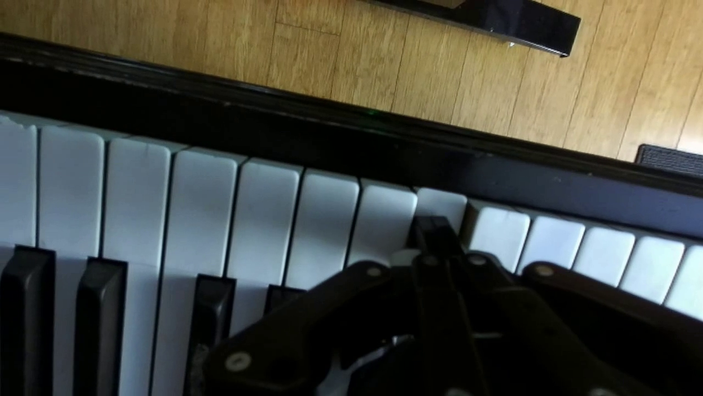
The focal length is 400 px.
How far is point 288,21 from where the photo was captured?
0.848m

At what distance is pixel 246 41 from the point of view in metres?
0.855

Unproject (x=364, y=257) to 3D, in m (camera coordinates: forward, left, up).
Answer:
(0.164, -0.004, -0.023)

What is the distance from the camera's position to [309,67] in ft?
2.869

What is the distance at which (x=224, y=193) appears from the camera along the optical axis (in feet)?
0.505

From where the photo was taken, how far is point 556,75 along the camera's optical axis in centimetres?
89.5

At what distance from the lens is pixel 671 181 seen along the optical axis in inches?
7.42

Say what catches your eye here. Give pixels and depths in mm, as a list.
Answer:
- black keys [100, 320]: 153 mm

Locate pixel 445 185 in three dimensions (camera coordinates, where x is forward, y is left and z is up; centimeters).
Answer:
(17.7, -4.0, 0.6)

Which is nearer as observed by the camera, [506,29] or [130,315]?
[130,315]

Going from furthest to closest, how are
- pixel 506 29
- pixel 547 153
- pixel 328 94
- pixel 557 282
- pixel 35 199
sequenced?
pixel 328 94, pixel 506 29, pixel 547 153, pixel 35 199, pixel 557 282

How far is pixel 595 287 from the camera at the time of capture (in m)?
0.112

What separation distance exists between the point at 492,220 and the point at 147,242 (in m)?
0.137

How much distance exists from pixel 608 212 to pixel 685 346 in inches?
4.14

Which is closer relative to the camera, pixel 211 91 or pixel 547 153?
pixel 211 91

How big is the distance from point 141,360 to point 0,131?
0.103 m

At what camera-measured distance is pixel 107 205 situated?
0.153 m

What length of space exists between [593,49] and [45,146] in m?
1.024
